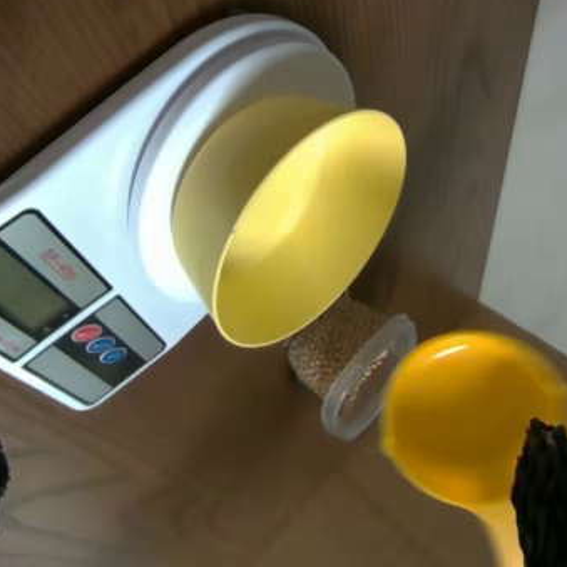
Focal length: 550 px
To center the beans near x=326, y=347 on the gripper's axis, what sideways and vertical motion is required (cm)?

5.1 cm to the right, 19.3 cm down.

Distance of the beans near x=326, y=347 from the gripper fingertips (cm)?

37.3 cm.

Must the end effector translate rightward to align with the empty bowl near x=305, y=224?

Yes.

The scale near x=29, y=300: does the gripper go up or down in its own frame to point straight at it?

Down.

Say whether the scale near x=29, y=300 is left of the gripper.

Yes.

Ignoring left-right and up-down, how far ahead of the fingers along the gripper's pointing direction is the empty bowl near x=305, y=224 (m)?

0.203 m.

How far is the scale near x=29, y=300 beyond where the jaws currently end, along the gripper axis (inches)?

5.1 in.

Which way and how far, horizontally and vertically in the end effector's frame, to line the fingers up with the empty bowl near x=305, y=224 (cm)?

2.1 cm to the right, 3.7 cm down.

